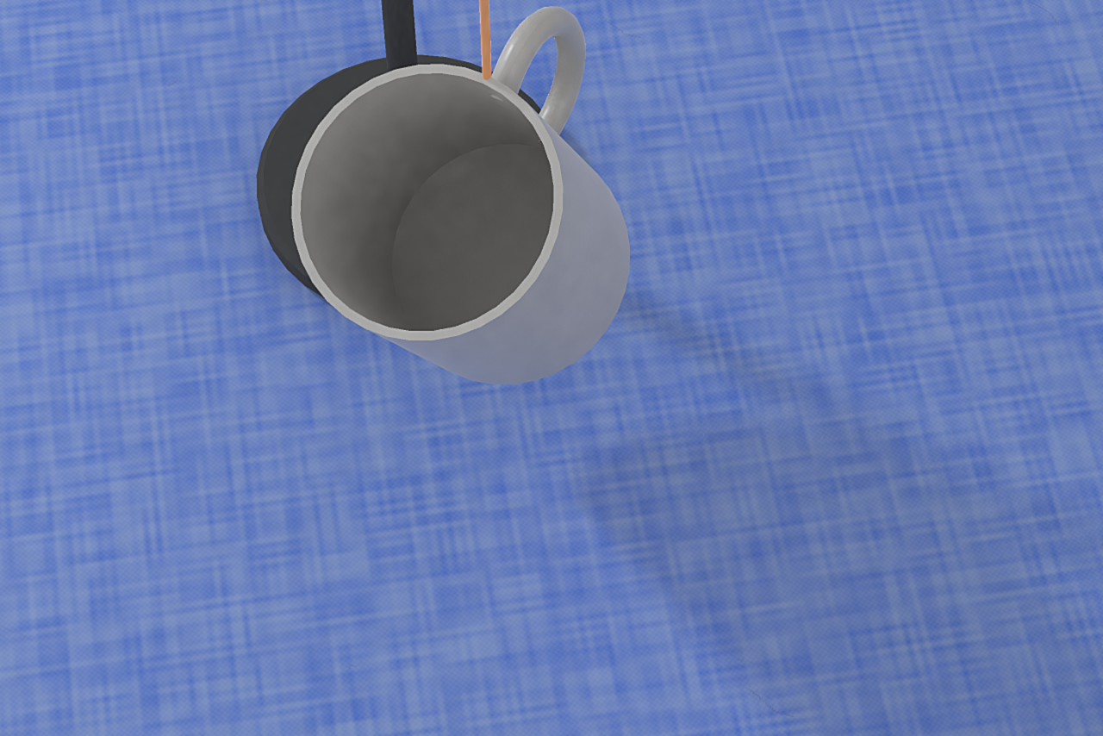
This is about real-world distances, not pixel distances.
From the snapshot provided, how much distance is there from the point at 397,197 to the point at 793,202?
7.02 inches

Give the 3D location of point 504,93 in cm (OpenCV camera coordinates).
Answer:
(-1.5, -8.8, 84.7)

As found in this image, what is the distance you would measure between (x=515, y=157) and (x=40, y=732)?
10.38 inches

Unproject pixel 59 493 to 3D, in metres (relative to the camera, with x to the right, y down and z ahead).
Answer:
(-0.181, 0.046, 0.977)

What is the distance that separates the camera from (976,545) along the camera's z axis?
0.965m

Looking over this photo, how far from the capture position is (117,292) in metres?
1.023

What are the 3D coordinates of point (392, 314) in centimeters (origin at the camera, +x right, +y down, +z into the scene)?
(-5.6, -1.9, 93.5)

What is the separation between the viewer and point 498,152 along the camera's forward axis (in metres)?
0.957

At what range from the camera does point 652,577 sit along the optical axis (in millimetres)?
958

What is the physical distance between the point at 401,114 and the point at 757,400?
0.631 feet

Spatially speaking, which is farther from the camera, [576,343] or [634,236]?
[634,236]

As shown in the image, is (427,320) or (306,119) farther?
(306,119)

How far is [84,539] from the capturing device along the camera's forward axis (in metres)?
0.967

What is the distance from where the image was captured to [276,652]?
94.3 centimetres

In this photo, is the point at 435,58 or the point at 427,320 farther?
the point at 435,58

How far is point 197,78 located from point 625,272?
23.5cm

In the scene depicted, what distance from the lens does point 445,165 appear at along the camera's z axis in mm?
961

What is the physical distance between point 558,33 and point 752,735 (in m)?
0.253

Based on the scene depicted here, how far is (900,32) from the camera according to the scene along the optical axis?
1089mm

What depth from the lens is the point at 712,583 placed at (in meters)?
0.957

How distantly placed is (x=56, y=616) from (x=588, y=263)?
0.775 feet
